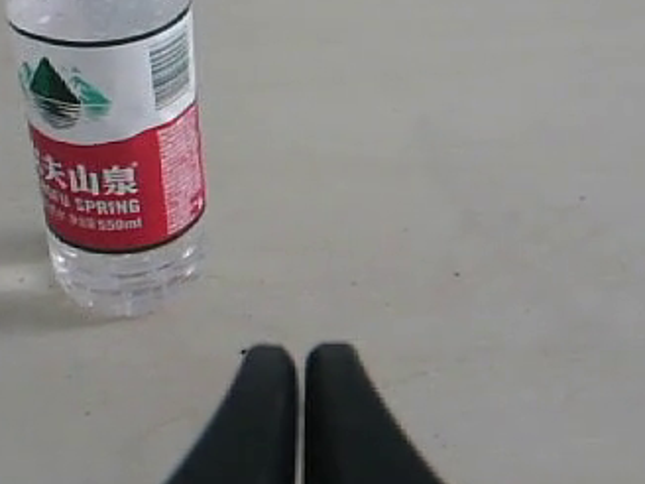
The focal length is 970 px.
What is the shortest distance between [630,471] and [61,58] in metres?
0.232

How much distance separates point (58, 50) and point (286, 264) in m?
0.145

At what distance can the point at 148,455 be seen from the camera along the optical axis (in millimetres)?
339

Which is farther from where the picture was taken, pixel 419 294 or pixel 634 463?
pixel 419 294

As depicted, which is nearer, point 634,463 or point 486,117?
point 634,463

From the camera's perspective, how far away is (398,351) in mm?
376

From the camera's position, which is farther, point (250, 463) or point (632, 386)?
point (632, 386)

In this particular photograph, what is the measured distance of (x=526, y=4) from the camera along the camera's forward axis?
0.620m

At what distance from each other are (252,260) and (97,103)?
0.391 ft

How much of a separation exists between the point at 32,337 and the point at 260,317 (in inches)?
3.51

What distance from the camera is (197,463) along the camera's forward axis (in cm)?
9.0

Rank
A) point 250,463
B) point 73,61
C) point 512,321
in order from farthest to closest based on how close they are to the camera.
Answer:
point 512,321, point 73,61, point 250,463

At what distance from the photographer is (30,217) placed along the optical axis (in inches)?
17.52

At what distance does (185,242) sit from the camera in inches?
15.18

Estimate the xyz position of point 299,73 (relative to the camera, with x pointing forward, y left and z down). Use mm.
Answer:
(552, 13, -97)

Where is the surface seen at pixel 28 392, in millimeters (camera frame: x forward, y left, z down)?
(362, 107, 54)

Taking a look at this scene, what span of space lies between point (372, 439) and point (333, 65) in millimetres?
479

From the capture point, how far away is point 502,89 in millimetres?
535

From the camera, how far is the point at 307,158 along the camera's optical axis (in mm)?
482

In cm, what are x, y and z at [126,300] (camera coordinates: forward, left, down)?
(38.5, 7.7, 2.3)

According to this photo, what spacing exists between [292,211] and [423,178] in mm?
68

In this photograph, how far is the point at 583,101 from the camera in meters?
0.522

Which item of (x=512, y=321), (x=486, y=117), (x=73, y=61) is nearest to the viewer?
(x=73, y=61)
